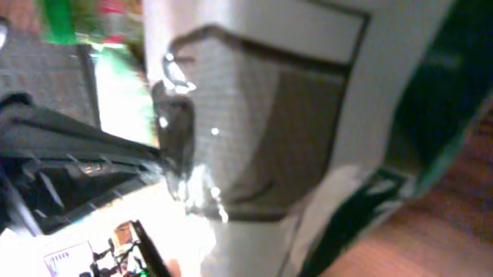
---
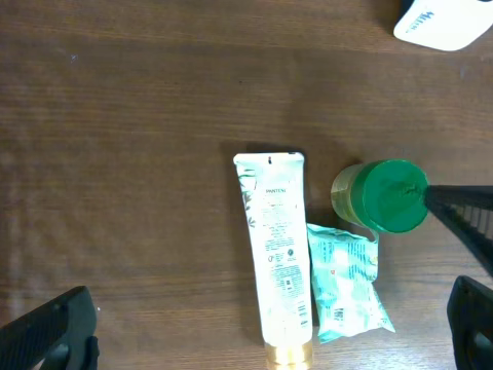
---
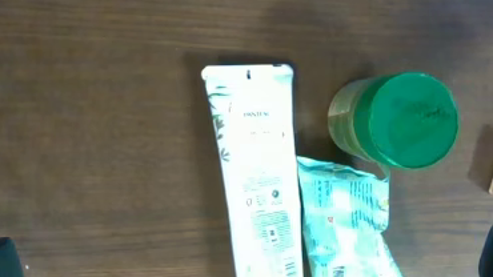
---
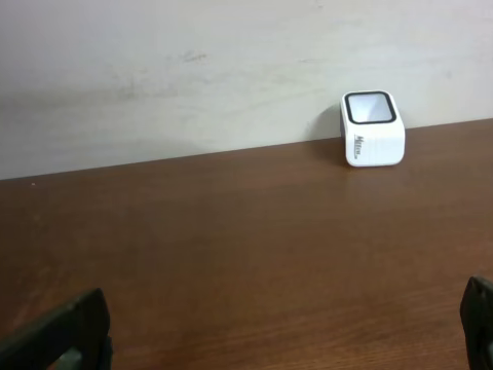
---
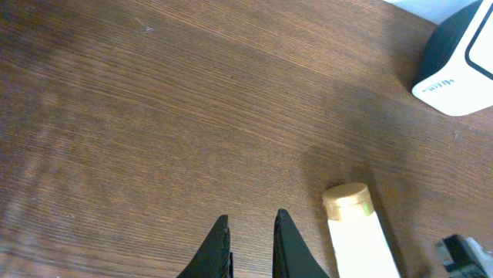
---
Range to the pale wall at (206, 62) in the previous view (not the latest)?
55.8 centimetres

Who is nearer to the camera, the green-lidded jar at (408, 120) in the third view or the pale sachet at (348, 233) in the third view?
the green-lidded jar

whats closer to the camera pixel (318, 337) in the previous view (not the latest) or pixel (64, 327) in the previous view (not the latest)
pixel (64, 327) in the previous view (not the latest)

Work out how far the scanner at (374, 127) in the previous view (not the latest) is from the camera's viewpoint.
48.7 centimetres

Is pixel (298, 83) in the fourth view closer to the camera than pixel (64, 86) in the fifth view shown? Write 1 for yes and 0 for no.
0

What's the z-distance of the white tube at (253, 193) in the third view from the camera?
33.0 centimetres

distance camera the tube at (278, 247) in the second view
32.7 centimetres

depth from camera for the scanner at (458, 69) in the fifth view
29.4 centimetres

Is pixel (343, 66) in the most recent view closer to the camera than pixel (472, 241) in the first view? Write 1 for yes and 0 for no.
0

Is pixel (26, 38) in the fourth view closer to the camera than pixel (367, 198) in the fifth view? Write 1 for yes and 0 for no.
0

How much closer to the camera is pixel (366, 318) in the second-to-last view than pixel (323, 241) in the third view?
7.2 centimetres

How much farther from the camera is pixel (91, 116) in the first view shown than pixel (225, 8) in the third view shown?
22.1 centimetres

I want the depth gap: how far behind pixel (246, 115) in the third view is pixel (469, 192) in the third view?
6.3 centimetres

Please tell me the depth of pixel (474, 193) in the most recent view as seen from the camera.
34.9 centimetres

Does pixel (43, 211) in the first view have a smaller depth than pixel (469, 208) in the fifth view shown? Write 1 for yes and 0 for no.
1

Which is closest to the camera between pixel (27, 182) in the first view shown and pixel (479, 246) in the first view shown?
pixel (479, 246) in the first view shown

